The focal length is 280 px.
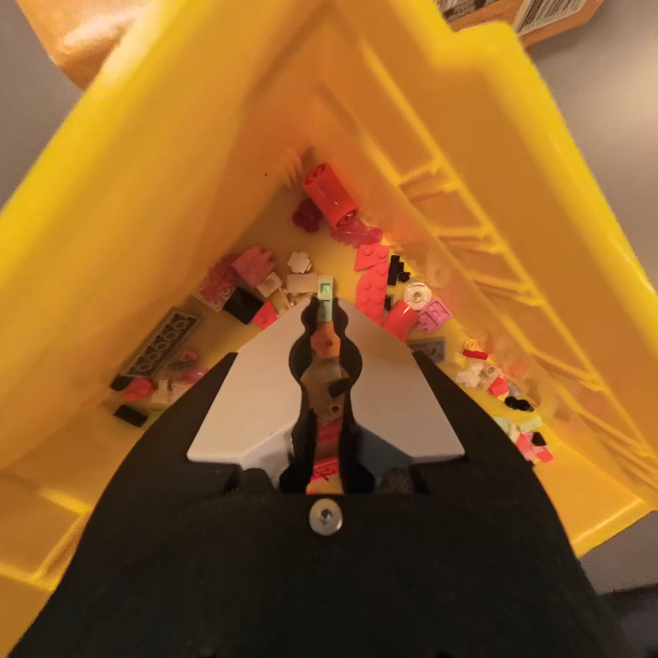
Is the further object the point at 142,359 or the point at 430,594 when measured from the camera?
the point at 142,359

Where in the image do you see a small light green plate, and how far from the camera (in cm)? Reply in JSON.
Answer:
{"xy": [325, 289], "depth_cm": 14.9}

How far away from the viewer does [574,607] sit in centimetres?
4.3

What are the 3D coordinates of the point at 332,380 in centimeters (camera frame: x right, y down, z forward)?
(0.2, 3.1, 16.9)

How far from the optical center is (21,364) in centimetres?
7.1

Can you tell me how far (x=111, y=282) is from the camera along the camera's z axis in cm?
7.6

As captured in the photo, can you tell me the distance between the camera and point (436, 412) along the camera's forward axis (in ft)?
0.245

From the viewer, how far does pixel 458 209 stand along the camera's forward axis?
79 mm

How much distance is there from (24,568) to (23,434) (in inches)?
1.95

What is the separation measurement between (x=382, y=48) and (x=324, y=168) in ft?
0.232

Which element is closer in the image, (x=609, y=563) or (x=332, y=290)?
(x=332, y=290)

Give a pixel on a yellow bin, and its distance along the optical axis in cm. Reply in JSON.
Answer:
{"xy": [178, 178], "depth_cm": 6.3}

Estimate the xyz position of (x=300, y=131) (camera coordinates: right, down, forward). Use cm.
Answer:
(-1.0, -7.1, 9.9)

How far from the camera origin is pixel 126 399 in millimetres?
163

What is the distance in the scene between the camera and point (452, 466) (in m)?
0.063

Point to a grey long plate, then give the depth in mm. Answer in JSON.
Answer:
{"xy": [160, 343], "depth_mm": 148}

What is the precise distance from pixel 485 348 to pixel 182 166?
6.77 inches

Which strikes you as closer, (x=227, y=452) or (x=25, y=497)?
(x=227, y=452)

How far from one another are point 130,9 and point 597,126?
20.3 centimetres

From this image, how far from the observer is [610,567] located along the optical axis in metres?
0.271

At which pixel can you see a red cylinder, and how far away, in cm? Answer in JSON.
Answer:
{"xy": [329, 201], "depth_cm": 12.8}
